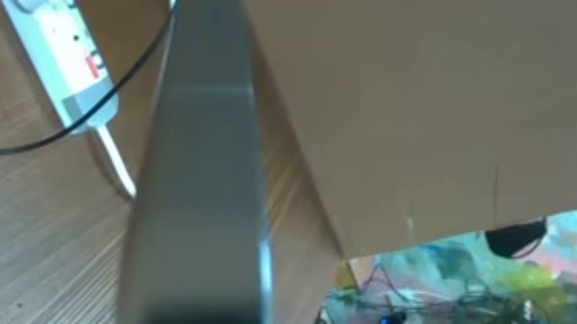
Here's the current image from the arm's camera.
Question: Find the distance between the spot at (x=569, y=280) and the camera.
[A] 2.443 metres
[B] 4.105 metres
[C] 1.454 metres
[D] 6.898 metres
Answer: A

Question: Is the spot at (x=421, y=170) more than 2 metres from where the picture was taken?
[A] Yes
[B] No
Answer: B

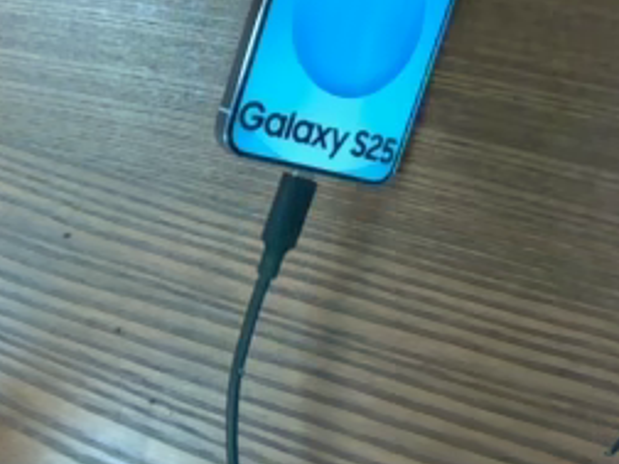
Question: Find the distance between the spot at (x=401, y=303) and the camera.
[A] 0.520 metres
[B] 0.282 metres
[C] 0.957 metres
[D] 0.153 metres
Answer: B

Question: Is the spot at (x=367, y=128) more than 0.21 metres from where the picture was taken?
[A] Yes
[B] No
Answer: A

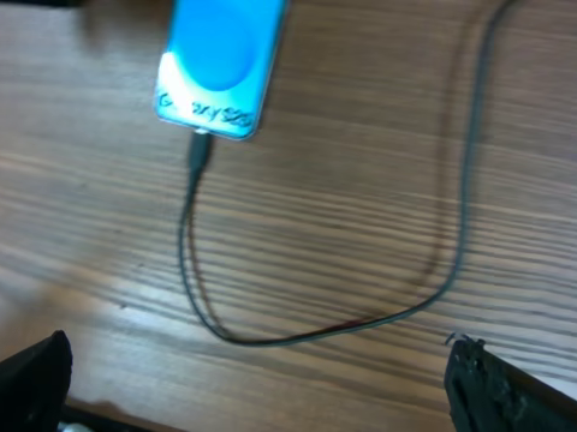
Question: Find the distance between the spot at (x=141, y=395) and the camera.
[A] 0.561 metres
[B] 0.312 metres
Answer: B

Question: Is the spot at (x=480, y=234) more than 0.1 metres from where the picture was taken?
[A] No
[B] Yes
Answer: B

